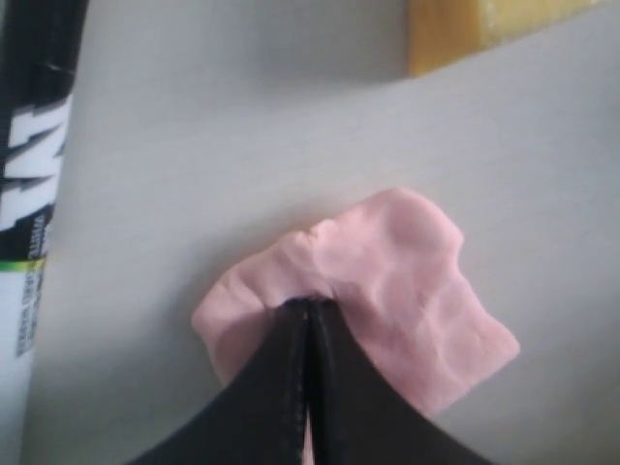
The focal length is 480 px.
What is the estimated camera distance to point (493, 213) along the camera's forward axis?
0.425ft

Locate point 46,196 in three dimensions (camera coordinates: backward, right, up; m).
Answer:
(-0.104, -0.057, 0.003)

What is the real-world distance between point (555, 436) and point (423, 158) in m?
0.09

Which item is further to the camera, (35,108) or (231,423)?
(35,108)

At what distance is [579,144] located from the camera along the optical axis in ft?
0.43

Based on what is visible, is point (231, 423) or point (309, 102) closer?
point (231, 423)

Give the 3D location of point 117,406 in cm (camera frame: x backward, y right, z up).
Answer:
(-12.4, -4.9, -5.0)

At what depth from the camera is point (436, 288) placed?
120mm

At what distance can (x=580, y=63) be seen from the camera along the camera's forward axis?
127 millimetres

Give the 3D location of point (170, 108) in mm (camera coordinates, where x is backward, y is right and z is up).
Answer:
(-114, -33, 25)

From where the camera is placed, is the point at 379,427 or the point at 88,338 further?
the point at 88,338

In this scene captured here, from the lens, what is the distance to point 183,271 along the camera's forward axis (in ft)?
0.40

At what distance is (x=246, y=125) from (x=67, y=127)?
0.04m

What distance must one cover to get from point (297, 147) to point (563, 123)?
0.234ft

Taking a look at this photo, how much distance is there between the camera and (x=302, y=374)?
8.9cm

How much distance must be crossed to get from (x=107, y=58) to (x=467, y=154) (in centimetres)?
9.2

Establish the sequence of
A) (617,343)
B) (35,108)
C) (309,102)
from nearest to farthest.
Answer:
(35,108) < (309,102) < (617,343)

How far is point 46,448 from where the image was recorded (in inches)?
4.87

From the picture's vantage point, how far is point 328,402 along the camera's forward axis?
0.07m

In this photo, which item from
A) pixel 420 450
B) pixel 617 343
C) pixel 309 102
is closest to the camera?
pixel 420 450

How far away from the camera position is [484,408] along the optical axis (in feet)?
0.45

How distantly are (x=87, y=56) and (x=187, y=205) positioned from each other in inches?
1.60

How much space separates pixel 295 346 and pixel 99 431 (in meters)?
0.07
